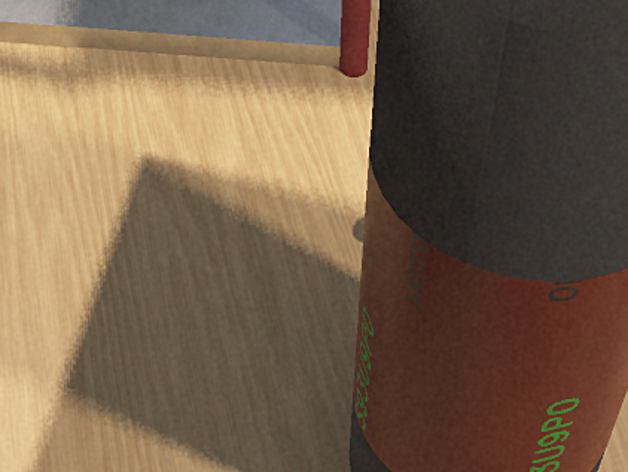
Find the depth of pixel (6, 32).
[A] 125.9cm
[B] 59.7cm
-> B
Tell me whether pixel (344, 3) is closer to the camera than pixel (420, 456).
[A] No
[B] Yes
-> A
In this image, which is closer: pixel (389, 237) or pixel (264, 29)?
[A] pixel (389, 237)
[B] pixel (264, 29)
-> A
How far do you reckon pixel (420, 456) is from pixel (344, 3)?
[A] 14.8cm
[B] 23.8cm
-> B
distance camera pixel (459, 186)
[A] 54.8cm
[B] 30.3cm
[C] 99.2cm
-> B
How far into the scene is pixel (488, 329), counting from the camera?
[A] 47.5cm
[B] 33.5cm
-> B
